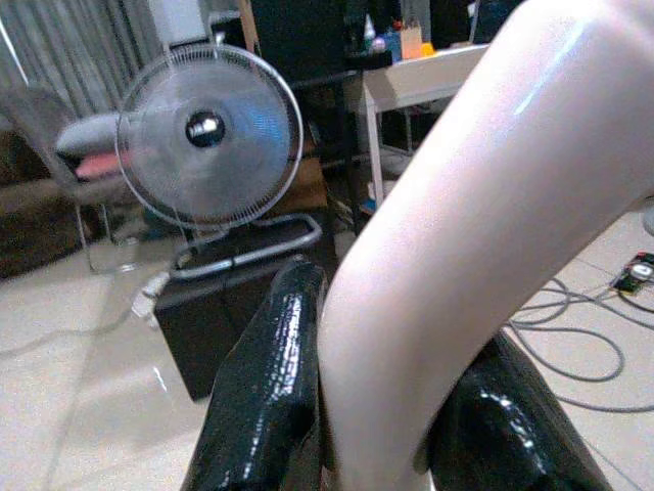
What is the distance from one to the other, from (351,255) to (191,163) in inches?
36.44

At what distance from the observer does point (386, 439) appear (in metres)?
0.063

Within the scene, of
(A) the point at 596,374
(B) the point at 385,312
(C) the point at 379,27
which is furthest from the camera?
(C) the point at 379,27

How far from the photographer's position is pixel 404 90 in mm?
1215

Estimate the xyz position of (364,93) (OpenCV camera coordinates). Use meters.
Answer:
(0.112, -0.420, 1.191)

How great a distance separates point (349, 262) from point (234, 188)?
90.6 centimetres

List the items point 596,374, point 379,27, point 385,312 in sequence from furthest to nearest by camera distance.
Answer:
point 379,27 → point 596,374 → point 385,312

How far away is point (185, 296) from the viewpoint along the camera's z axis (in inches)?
35.52

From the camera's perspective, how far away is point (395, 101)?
122.1 centimetres

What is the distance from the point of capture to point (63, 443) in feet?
3.089

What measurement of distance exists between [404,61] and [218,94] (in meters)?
0.561

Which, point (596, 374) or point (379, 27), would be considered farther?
point (379, 27)

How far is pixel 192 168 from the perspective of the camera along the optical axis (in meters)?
0.927

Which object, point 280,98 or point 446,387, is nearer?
point 446,387

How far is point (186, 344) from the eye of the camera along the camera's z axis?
926 mm

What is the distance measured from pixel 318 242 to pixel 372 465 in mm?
966

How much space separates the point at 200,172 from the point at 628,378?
1.005 meters

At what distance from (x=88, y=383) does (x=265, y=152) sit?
0.781 meters

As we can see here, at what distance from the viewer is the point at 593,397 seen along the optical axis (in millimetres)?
824

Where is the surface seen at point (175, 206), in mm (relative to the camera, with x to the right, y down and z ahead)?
(-337, -75, 929)

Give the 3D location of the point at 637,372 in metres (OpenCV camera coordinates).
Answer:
(0.647, 0.276, 0.856)

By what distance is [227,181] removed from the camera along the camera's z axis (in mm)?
937
